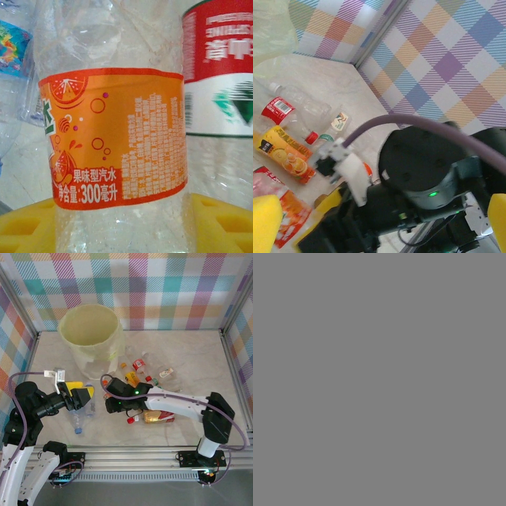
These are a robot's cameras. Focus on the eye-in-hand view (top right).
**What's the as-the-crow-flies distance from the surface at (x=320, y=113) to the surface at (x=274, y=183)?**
About 30.0 centimetres.

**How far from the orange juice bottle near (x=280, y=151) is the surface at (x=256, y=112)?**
About 14.3 centimetres.

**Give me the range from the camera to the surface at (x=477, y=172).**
About 17.0 centimetres.

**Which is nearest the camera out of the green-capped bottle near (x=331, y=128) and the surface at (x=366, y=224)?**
The surface at (x=366, y=224).

